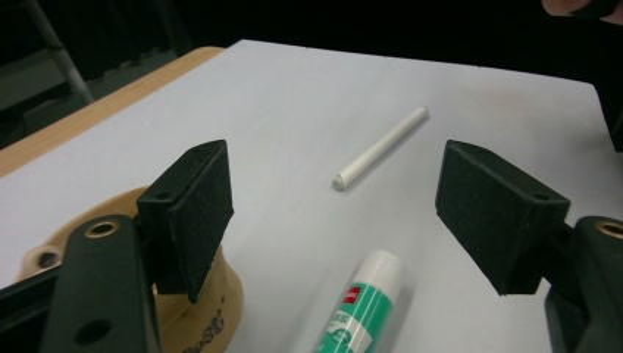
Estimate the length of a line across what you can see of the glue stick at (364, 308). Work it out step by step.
Real size ≈ 2.4 cm
Endpoints: (344, 298), (386, 319)
Size in pixels = √((386 − 344)² + (319 − 298)²) = 47 px
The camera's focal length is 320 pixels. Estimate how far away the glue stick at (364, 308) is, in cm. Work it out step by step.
Depth = focal length × real size ÷ size in pixels = 320 × 2.4 ÷ 47 = 16.3 cm
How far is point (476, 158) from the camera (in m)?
0.090
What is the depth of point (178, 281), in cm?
7.7
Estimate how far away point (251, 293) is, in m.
0.199
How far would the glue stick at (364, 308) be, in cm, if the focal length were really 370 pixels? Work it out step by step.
Depth = focal length × real size ÷ size in pixels = 370 × 2.4 ÷ 47 = 18.9 cm
